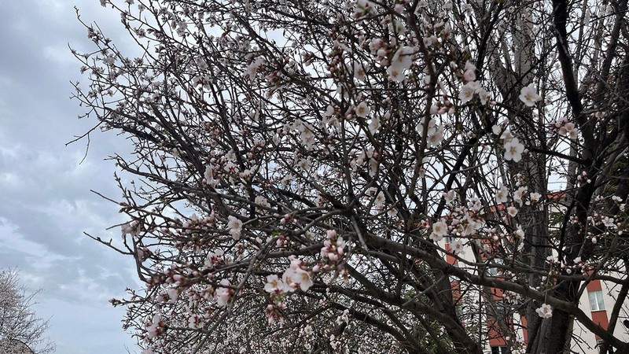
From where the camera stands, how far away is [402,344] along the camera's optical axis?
4637 mm

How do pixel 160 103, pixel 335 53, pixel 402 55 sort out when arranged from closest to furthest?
pixel 402 55
pixel 335 53
pixel 160 103

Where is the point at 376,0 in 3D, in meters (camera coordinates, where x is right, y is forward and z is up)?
(0.28, 1.94, 0.79)

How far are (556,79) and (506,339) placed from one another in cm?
308

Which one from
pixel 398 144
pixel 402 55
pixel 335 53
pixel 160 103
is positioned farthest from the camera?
pixel 160 103

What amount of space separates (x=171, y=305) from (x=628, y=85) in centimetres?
467

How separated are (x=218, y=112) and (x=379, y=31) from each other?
155 cm

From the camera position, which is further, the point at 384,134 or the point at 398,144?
the point at 398,144

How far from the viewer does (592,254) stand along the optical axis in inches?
185

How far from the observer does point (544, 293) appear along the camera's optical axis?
331 cm

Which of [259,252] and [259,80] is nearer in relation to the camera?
[259,252]

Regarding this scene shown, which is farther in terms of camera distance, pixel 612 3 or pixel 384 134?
pixel 612 3

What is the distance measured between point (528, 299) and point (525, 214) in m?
0.95

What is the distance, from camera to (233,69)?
438 cm

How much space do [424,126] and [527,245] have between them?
393cm

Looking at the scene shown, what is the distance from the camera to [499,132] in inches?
96.0

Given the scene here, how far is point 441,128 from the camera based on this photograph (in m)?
2.42

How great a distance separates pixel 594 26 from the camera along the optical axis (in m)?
4.50

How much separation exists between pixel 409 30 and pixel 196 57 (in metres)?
1.98

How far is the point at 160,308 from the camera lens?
180 inches

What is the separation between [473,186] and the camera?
495 centimetres

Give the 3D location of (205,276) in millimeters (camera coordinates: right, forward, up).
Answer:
(-520, 2072, -475)

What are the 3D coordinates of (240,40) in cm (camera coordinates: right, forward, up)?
(-69, 407, 128)
